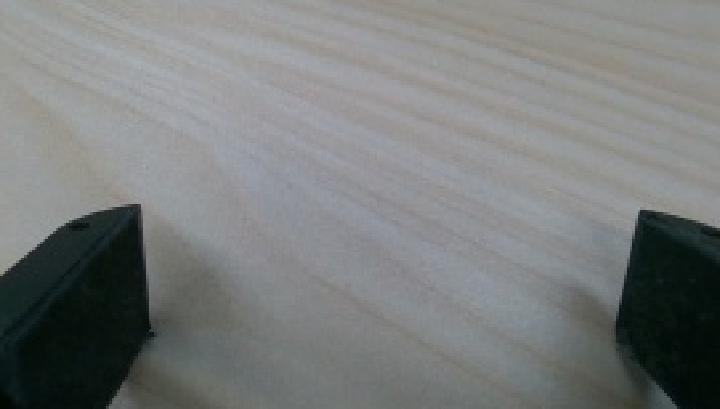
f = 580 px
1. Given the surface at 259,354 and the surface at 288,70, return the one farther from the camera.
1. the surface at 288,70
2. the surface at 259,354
1
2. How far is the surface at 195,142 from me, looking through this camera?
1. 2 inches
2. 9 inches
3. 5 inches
3
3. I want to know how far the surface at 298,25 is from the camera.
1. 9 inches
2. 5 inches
2
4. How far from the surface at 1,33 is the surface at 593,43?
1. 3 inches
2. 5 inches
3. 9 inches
2
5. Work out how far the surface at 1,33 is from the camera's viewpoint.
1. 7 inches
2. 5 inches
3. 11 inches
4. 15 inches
2
